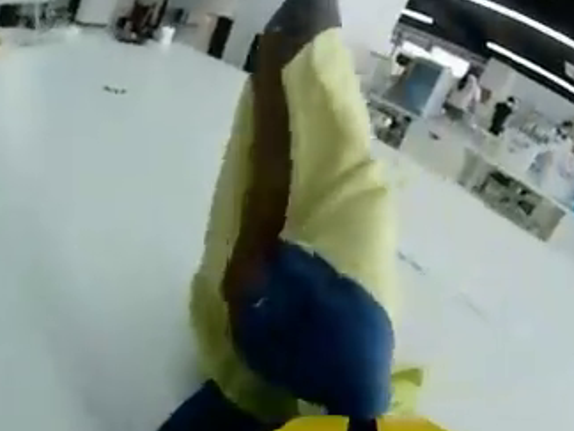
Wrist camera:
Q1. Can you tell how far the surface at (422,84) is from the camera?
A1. 2.27 meters

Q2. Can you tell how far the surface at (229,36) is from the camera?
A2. 3.25 meters

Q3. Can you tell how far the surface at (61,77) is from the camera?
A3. 0.78 meters

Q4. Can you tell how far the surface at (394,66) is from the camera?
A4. 2.51 meters

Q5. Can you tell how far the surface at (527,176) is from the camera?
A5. 1.99 meters

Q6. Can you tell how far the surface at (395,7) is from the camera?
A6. 3.02 meters

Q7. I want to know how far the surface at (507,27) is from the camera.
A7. 4.59 meters

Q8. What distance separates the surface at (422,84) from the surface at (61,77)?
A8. 2.15 meters

